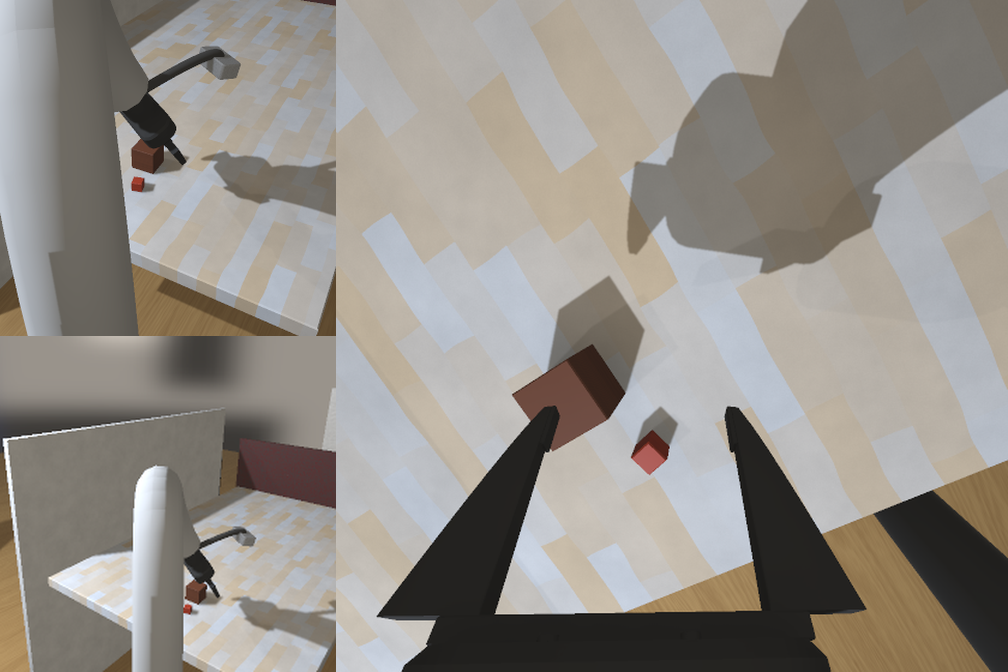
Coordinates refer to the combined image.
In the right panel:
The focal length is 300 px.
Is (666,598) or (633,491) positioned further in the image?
(666,598)

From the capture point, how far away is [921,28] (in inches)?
6.20

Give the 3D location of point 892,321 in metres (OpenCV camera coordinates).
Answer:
(0.139, -0.009, 0.186)

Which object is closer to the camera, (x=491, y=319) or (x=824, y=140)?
(x=824, y=140)

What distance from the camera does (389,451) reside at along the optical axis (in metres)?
0.239

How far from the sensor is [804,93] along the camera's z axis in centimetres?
16.8

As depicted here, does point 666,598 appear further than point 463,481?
Yes

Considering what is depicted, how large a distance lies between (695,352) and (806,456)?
4.23 inches

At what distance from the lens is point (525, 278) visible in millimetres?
202

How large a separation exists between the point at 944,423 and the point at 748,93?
0.239 meters

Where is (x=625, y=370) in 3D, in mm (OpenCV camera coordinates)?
(-32, 24, 208)

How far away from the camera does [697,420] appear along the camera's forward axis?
210mm

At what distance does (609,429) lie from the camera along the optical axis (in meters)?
0.217

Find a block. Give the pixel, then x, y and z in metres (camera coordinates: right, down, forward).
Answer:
[574, 395], at (-0.056, 0.034, 0.169)

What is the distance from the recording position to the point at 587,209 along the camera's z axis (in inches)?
7.49

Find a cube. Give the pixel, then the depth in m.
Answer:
[650, 452], 0.198 m

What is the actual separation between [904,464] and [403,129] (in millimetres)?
398

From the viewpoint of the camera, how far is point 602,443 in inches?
8.66

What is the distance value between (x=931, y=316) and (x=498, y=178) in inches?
11.28
